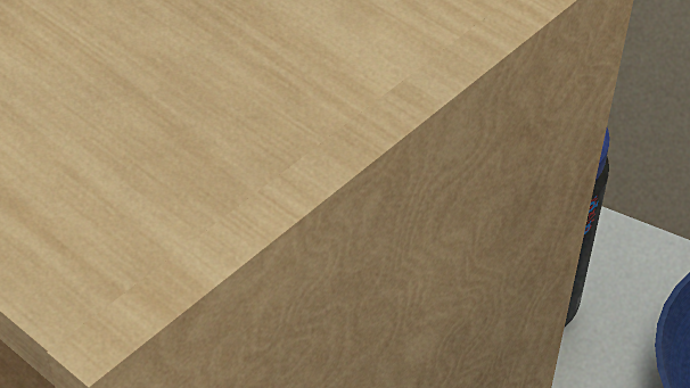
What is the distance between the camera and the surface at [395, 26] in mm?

I'd say 435 mm.

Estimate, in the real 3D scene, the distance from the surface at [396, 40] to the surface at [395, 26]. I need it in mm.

About 6 mm.

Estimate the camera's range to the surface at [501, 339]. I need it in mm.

It's about 555 mm away.

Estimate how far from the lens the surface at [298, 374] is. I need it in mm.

Roughly 431 mm from the viewpoint.

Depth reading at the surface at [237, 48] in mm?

That's 427 mm.

